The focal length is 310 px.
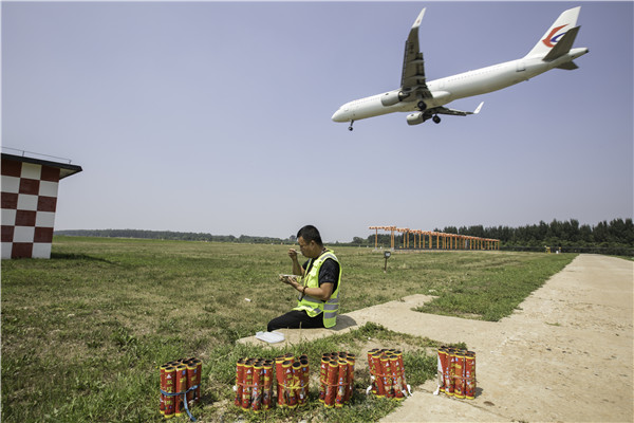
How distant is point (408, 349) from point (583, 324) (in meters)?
4.68

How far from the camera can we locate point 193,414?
2.67 metres

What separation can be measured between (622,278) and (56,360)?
71.7 feet

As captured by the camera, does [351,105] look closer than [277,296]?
No

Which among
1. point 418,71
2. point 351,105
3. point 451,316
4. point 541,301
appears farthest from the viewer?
point 351,105

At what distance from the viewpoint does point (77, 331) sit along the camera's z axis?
195 inches

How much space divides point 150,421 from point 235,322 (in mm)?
3523

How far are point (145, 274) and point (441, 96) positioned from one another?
18323 mm

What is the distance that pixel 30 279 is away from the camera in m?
8.59

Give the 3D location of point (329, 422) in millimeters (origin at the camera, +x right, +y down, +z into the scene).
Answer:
(101, 1755, 2561)

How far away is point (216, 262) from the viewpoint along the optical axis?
18.0 metres

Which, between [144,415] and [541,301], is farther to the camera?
[541,301]

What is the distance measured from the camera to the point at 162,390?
8.85ft

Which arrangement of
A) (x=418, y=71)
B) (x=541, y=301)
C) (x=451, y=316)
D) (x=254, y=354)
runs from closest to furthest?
(x=254, y=354) → (x=451, y=316) → (x=541, y=301) → (x=418, y=71)

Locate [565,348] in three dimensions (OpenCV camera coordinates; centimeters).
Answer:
(379, 208, 468)

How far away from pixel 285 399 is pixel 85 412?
1.78m

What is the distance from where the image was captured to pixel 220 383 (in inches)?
129

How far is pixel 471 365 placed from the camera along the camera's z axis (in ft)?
9.77

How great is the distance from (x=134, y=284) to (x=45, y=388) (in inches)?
264

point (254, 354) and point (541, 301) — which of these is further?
point (541, 301)

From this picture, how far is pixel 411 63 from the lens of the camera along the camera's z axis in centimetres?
1664

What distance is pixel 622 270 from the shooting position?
2039 cm

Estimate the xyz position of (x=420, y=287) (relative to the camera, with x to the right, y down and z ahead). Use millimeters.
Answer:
(3739, 2742, 11164)
